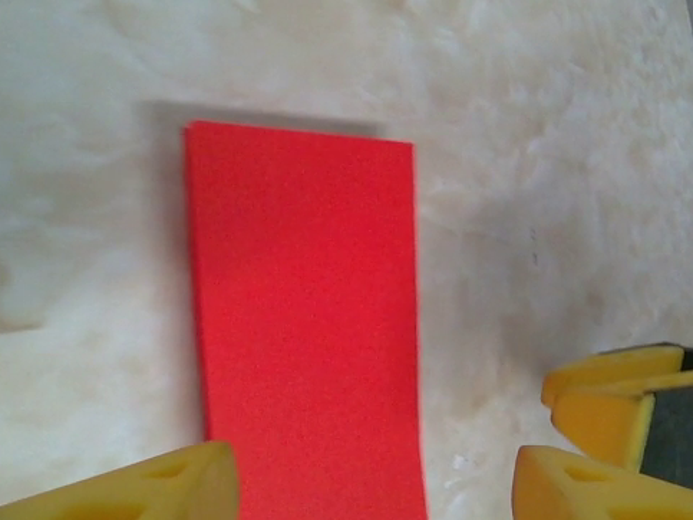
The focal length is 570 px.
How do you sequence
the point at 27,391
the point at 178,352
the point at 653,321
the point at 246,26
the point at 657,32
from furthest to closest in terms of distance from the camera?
the point at 657,32, the point at 653,321, the point at 246,26, the point at 178,352, the point at 27,391

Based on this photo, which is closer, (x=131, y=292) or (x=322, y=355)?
(x=131, y=292)

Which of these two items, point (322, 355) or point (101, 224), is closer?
point (101, 224)

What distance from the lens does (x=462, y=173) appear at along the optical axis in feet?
0.929

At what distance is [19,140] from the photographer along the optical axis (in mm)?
165

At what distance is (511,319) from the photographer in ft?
0.976

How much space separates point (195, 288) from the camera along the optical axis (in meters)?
0.188

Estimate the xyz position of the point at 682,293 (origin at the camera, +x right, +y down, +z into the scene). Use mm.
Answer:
(268, 27, 436)

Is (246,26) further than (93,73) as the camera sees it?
Yes

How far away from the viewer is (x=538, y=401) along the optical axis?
306 millimetres

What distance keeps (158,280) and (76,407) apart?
0.045m

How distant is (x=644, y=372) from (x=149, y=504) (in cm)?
23.3

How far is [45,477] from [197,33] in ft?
0.493

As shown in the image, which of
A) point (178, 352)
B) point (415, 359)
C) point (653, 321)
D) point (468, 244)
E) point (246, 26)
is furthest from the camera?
point (653, 321)

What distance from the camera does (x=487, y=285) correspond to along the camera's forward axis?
0.287 m

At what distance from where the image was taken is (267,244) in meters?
0.201

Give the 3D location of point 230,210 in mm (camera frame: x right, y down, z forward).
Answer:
(-39, -17, 193)

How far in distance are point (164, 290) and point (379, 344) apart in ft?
0.288

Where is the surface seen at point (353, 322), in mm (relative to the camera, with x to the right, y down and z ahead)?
(3, 25, 222)

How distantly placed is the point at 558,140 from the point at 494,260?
104 millimetres

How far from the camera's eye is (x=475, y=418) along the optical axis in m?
0.273

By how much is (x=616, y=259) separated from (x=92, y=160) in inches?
12.92

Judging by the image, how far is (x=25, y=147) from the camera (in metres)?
0.165
